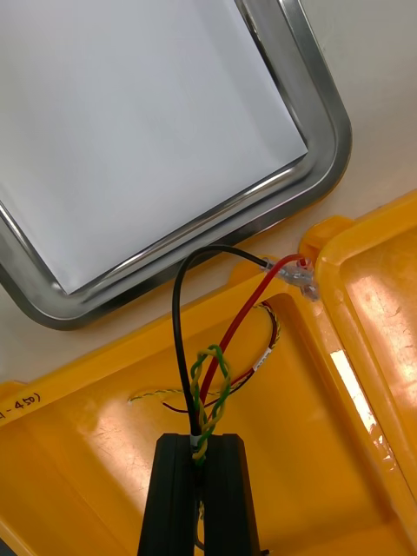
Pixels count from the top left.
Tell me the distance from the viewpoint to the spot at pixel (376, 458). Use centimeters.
24.2cm.

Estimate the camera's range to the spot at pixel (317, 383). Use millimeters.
297mm.

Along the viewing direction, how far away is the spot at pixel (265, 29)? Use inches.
8.4in.

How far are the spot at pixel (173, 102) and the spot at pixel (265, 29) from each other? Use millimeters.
72mm.

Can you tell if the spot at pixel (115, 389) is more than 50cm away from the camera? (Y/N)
N.

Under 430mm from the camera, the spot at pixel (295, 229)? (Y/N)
Y.

